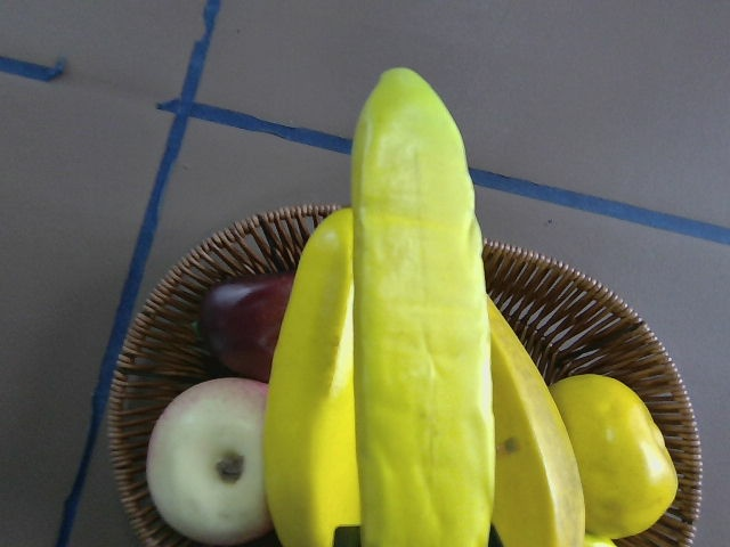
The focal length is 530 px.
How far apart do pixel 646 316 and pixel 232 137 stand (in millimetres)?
282

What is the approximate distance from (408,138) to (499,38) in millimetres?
256

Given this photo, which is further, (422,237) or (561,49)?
(561,49)

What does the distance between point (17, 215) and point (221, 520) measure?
0.240 meters

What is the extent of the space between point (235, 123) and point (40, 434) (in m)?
0.231

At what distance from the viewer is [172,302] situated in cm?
29.2

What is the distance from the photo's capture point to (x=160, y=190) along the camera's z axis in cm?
33.9

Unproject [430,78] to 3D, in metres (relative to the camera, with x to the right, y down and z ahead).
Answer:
(0.041, -0.125, 0.339)

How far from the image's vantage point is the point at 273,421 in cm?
22.9

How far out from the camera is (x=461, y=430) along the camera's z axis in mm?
110

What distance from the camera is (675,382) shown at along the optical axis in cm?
27.5

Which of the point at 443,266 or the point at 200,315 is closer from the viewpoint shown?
the point at 443,266

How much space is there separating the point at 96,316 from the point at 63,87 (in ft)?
0.502

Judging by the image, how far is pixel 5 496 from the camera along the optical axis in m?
0.325

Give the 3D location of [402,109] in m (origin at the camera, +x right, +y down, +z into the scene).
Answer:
(0.009, -0.040, 0.129)

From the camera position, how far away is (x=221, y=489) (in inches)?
9.53

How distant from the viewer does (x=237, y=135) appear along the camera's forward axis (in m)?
0.340

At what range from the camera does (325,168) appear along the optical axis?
336 millimetres

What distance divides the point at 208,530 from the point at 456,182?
0.680 ft

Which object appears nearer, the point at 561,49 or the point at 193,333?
the point at 193,333

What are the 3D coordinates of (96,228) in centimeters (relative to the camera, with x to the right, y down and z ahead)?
(-17.3, -2.8, 33.8)

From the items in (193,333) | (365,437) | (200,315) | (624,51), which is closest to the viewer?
(365,437)

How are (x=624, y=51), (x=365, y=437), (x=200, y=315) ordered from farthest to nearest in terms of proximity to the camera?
(x=624, y=51)
(x=200, y=315)
(x=365, y=437)
